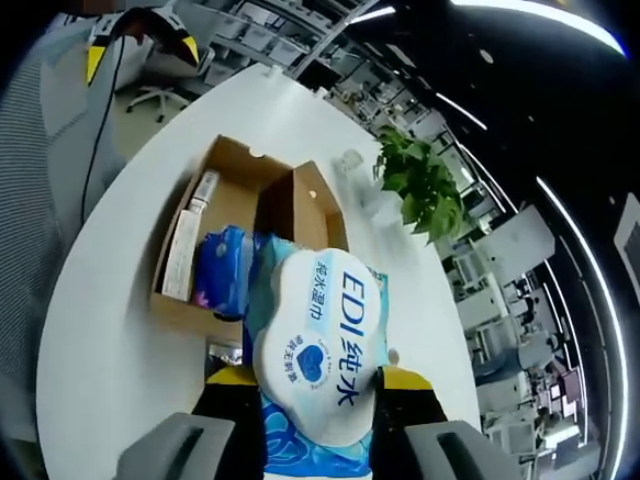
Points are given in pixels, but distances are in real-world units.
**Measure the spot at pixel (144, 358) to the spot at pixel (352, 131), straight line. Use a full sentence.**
Going straight from the spot at pixel (144, 358) to the spot at pixel (352, 131) covers 149.3cm.

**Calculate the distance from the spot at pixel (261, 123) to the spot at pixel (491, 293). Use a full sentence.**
Going straight from the spot at pixel (261, 123) to the spot at pixel (491, 293) covers 311.9cm.

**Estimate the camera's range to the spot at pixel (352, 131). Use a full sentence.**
Relative to the camera, the spot at pixel (352, 131) sits at a depth of 135.6cm.

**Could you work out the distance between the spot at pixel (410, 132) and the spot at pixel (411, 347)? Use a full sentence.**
Measured point to point, the spot at pixel (410, 132) and the spot at pixel (411, 347) are 679.8cm apart.

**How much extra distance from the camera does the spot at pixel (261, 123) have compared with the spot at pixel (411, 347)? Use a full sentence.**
Taking the spot at pixel (411, 347) as the reference, the spot at pixel (261, 123) is farther away by 14.4cm.

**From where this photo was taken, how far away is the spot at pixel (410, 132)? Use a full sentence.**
The range from the camera to the spot at pixel (410, 132) is 587.3cm.

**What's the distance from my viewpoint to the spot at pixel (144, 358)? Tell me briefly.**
The spot at pixel (144, 358) sits 17.5cm from the camera.

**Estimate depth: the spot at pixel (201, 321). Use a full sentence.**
Measured from the camera, the spot at pixel (201, 321) is 20.0cm away.

